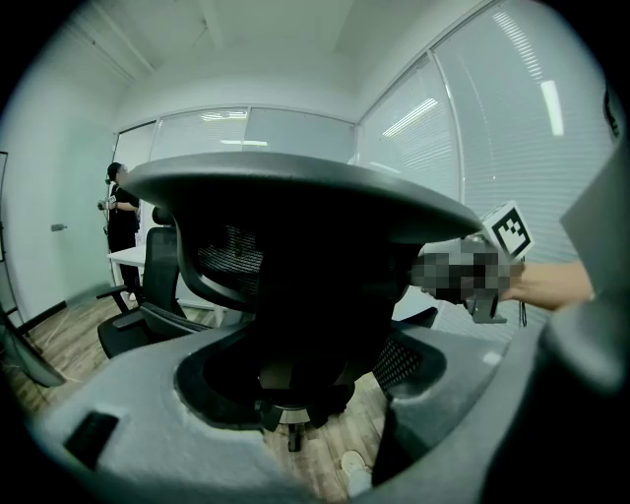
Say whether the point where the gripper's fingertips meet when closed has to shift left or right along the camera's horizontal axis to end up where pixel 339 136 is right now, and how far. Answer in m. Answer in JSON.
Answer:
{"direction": "right", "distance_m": 0.267}

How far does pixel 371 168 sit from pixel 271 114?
128.0cm

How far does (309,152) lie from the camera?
1.475 meters

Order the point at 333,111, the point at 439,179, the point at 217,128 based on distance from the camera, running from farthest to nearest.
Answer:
the point at 333,111, the point at 217,128, the point at 439,179

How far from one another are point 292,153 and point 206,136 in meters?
1.022

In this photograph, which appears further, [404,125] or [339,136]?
[339,136]

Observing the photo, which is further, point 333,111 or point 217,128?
point 333,111

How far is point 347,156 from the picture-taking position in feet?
5.153

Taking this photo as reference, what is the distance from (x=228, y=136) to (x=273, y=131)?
49.3 cm

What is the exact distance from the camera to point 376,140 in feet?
3.837

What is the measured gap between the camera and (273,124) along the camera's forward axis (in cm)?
132.9

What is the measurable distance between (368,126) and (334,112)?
509mm

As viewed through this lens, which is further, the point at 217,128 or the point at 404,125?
the point at 217,128

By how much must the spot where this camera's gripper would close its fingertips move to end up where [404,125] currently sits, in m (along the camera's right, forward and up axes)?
(0.652, 0.713, 0.988)

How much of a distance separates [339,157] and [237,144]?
113.9cm

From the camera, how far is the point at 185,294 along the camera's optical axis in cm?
146.2

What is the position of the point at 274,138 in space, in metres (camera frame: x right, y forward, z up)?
(-0.454, 1.365, 1.215)

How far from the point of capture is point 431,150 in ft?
2.133

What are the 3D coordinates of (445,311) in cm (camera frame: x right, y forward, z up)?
(65.4, 58.0, -31.2)

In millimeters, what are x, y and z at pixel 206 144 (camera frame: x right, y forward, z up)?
(-1204, 1208, 1164)

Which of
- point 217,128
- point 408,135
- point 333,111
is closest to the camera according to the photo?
point 408,135

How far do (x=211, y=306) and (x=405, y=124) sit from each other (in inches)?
104.78

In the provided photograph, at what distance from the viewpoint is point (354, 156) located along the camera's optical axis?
5.199 feet

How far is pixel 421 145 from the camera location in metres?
0.711

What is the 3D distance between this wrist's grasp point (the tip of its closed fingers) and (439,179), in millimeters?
956

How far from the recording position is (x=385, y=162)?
1.079 metres
